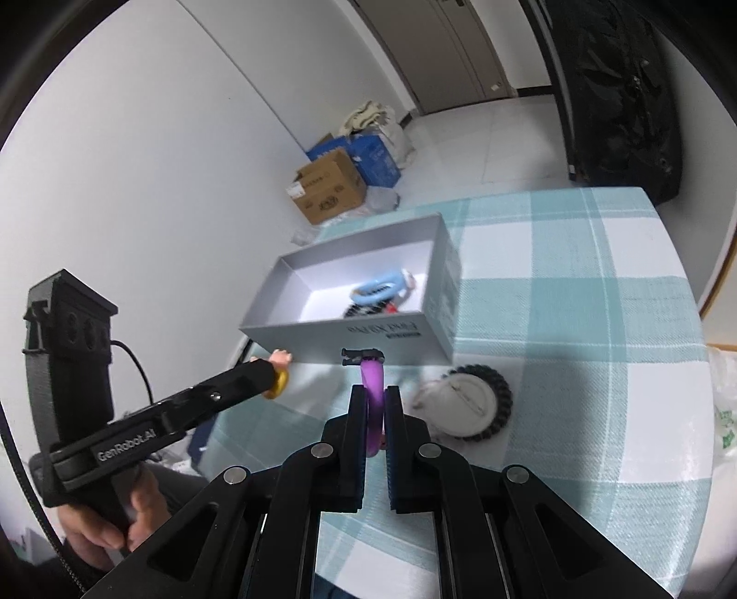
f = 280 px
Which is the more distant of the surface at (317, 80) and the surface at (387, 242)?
surface at (317, 80)
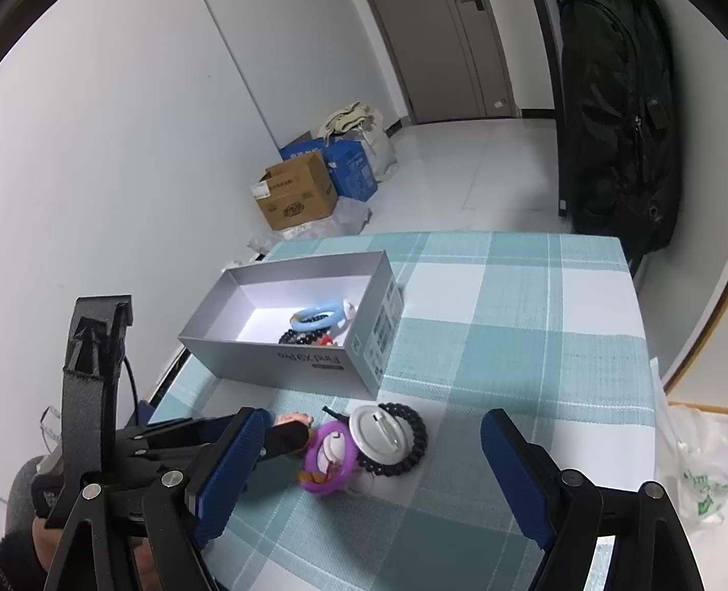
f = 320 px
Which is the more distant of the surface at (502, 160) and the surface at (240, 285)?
surface at (502, 160)
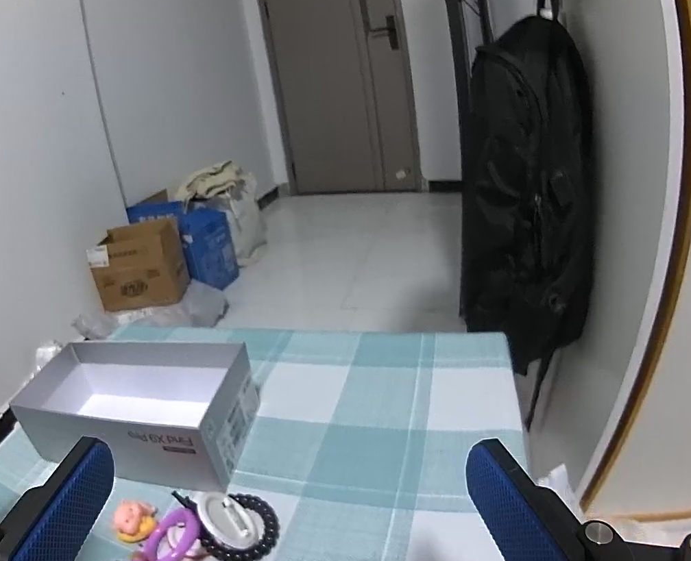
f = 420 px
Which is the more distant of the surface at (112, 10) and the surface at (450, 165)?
surface at (450, 165)
